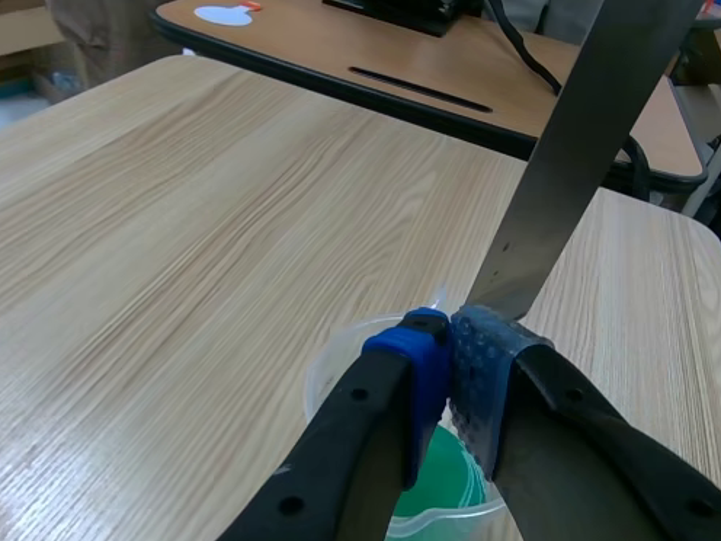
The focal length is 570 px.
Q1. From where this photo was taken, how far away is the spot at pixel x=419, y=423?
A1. Looks like 10.9 centimetres.

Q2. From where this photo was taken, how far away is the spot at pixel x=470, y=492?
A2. Looks like 22.5 centimetres.

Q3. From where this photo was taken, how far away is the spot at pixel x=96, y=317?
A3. Looks like 33.7 centimetres.

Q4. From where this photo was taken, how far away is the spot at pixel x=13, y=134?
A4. Looks like 47.5 centimetres.

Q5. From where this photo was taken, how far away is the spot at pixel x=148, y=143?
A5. Looks like 49.0 centimetres.

